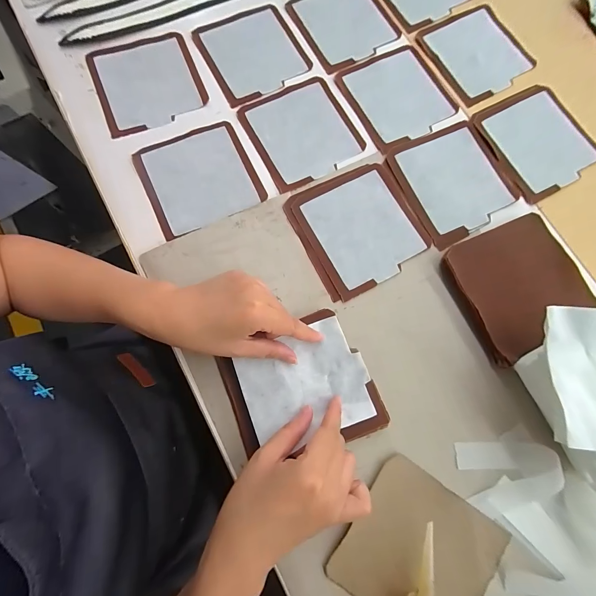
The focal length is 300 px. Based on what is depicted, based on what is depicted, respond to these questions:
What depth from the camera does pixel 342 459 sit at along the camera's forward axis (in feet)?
0.824

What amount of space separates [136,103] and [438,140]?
380mm

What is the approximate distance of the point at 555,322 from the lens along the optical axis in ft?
0.859

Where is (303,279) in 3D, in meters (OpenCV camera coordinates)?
(0.006, -0.020, 0.340)

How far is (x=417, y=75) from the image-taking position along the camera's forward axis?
389mm

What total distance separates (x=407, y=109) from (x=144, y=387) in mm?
482

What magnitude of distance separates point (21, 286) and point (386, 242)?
37.7 cm

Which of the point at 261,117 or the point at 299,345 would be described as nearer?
the point at 299,345

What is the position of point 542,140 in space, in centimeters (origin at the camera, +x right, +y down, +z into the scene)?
(30.7, -19.8, 37.7)

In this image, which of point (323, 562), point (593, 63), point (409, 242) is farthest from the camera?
point (593, 63)

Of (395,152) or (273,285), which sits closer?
(273,285)

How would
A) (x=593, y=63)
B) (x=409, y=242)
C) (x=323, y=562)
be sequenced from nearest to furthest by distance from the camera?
(x=323, y=562)
(x=409, y=242)
(x=593, y=63)

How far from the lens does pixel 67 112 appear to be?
0.366m

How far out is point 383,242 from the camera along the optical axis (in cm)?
35.1

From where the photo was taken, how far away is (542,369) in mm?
280

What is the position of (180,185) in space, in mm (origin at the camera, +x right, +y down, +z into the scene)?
(-140, -133, 356)

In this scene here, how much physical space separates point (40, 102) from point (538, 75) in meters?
0.785

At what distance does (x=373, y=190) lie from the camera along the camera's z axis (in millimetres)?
363

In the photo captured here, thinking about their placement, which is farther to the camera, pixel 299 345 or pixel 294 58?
pixel 294 58

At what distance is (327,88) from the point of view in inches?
15.37

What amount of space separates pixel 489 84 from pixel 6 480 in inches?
24.27

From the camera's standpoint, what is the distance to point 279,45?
38.4 cm

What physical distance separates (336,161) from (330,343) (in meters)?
0.224
